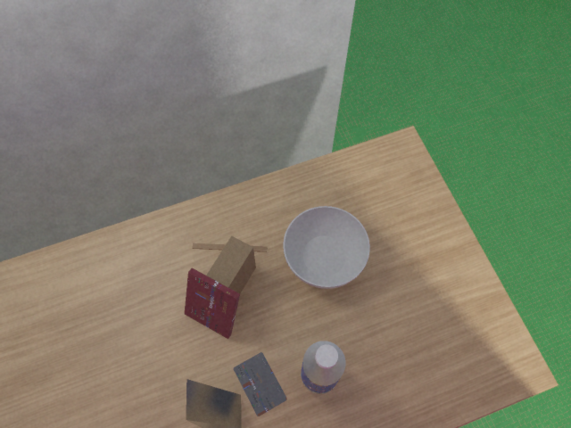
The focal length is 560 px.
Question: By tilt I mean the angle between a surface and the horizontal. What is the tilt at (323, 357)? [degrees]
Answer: 0°

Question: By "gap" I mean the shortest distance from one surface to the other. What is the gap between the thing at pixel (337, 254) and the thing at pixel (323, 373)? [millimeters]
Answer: 100 millimetres

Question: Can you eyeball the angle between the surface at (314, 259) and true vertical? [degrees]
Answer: 90°

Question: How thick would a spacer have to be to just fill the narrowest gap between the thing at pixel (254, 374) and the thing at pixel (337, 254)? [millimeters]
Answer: 133 millimetres

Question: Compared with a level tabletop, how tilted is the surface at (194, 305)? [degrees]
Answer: 69°

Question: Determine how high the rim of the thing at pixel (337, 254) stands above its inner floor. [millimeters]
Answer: 50 millimetres

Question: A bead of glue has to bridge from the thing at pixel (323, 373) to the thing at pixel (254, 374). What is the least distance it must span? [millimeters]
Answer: 33 millimetres

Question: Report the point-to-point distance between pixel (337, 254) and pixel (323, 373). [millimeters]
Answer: 262 millimetres

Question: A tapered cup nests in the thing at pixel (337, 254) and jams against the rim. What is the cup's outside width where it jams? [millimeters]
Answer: 140 millimetres

